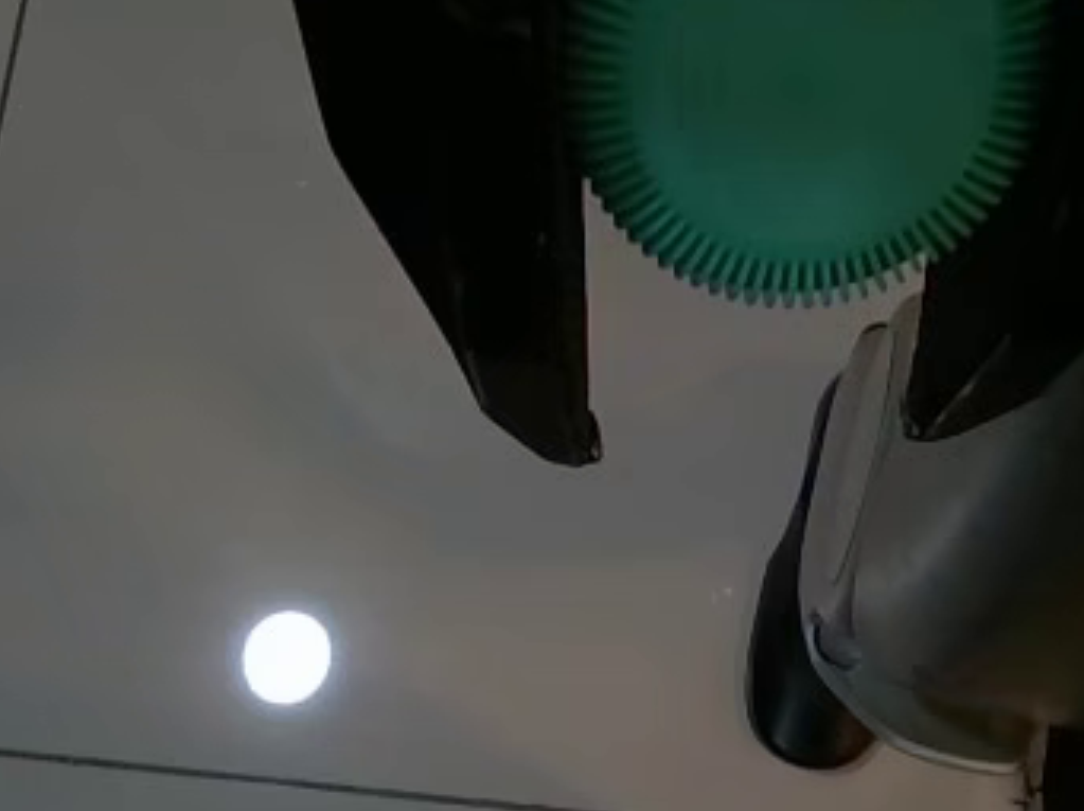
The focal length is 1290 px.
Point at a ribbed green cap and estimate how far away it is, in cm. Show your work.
Pixel: (809, 62)
Opposite edges: (573, 63), (1041, 63)
Span in pixels = 1041 - 573 = 468 px
Actual span ≈ 2.8 cm
Depth = focal length × actual span / span in pixels = 1290 × 2.8 / 468 = 7.7 cm
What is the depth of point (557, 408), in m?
0.100
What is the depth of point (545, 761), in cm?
62.8
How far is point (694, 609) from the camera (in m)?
0.627
